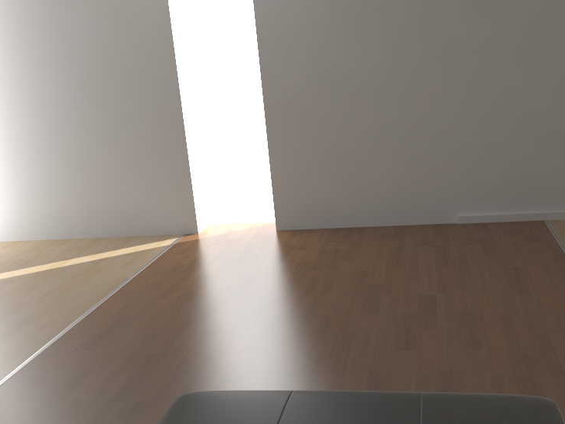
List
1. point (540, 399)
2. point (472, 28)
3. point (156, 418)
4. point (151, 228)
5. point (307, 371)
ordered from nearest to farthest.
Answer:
point (540, 399) → point (156, 418) → point (307, 371) → point (472, 28) → point (151, 228)

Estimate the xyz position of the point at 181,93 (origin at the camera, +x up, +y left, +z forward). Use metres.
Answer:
(1.00, 0.85, 5.76)

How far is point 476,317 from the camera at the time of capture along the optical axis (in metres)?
3.66

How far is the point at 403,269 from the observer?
4523 mm

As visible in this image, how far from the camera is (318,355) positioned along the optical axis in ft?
11.1

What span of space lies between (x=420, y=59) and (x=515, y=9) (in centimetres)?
76

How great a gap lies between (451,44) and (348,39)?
0.78 m

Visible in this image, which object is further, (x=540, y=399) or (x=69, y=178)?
(x=69, y=178)

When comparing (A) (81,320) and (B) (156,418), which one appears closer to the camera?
(B) (156,418)

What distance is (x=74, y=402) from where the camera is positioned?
3137 mm

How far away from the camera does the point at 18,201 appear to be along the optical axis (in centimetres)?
628

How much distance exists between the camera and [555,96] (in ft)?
16.9

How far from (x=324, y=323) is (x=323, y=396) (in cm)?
149

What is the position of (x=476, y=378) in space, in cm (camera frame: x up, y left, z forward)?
(-73, -85, 300)

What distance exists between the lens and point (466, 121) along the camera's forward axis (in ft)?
17.5

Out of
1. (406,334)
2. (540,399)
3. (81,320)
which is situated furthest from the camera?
(81,320)

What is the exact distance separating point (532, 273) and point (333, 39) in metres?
2.36

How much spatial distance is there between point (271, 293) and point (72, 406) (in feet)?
5.07

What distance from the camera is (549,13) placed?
16.5ft

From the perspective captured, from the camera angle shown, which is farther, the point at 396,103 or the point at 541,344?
the point at 396,103

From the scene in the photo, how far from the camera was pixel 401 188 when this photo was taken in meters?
5.55

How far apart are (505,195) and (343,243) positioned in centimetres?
135

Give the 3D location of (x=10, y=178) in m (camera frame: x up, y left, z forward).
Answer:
(0.31, 2.48, 6.24)
